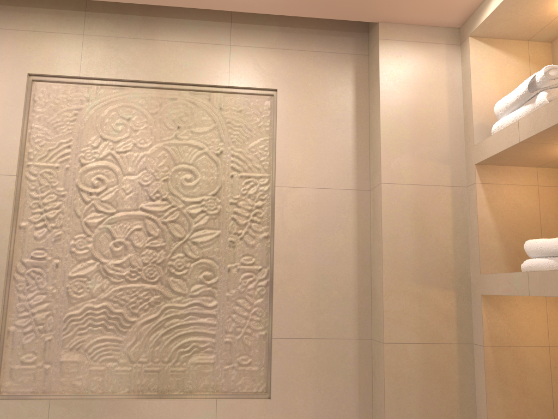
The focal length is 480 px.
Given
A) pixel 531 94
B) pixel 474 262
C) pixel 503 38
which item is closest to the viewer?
pixel 531 94

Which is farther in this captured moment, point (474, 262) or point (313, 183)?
point (313, 183)

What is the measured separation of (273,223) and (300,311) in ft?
1.27

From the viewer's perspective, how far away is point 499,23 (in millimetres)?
1963

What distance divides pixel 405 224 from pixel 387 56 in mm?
733

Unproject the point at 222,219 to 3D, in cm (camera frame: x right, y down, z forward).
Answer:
(-24, 4, 208)

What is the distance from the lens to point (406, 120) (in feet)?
6.73

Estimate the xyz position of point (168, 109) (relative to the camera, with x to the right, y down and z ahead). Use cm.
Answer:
(-49, -44, 213)

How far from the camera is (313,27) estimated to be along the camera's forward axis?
7.35 ft

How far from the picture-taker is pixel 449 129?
6.78 ft

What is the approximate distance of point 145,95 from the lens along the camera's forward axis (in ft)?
6.97

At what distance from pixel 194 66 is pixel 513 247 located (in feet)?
5.06

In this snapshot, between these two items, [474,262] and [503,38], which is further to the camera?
[503,38]

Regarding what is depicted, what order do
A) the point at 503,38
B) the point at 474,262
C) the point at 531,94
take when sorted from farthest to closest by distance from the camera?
the point at 503,38, the point at 474,262, the point at 531,94

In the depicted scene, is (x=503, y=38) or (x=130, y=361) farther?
(x=503, y=38)

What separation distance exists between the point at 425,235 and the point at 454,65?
771 millimetres

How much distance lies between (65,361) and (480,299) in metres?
1.66

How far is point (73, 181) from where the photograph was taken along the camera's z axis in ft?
6.67

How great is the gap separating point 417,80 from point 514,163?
1.74 feet

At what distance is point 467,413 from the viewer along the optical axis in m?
1.88

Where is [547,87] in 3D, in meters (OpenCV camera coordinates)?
(0.90, -0.41, 1.62)

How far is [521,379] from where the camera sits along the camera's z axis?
185 cm

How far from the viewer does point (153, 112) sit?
2.12 m
